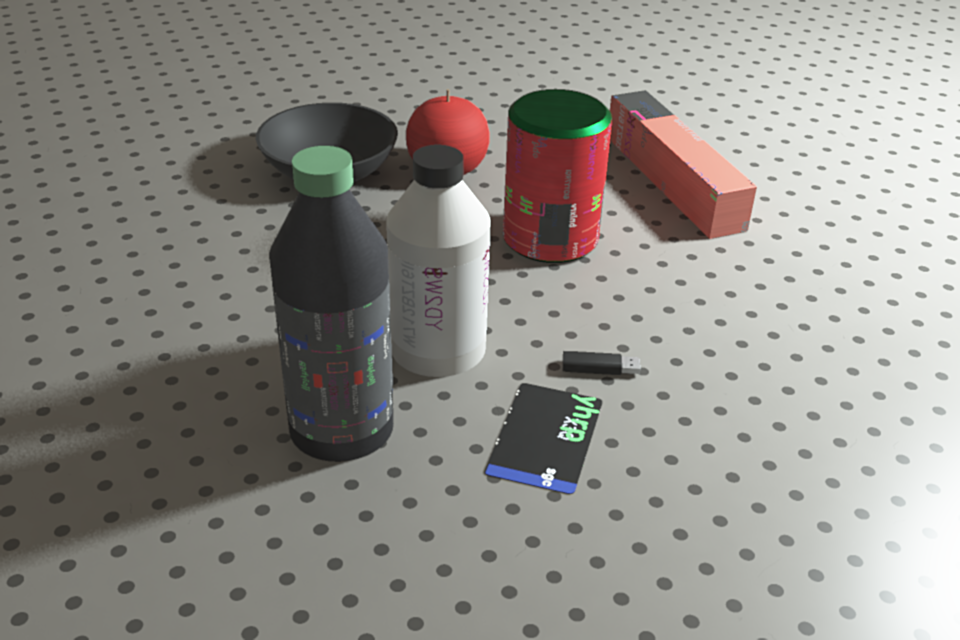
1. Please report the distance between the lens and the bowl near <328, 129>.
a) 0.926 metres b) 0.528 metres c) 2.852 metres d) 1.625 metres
a)
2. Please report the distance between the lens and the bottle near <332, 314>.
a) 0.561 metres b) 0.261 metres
a)
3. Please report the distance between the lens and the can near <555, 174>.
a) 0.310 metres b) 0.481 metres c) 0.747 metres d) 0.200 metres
c)
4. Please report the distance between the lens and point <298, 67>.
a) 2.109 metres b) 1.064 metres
b)
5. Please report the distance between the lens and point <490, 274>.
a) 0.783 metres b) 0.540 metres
a)
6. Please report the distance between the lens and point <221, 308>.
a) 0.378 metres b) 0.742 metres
b)
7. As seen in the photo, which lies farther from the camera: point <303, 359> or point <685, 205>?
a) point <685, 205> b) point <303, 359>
a)
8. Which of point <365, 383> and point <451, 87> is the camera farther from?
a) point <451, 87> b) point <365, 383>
a)
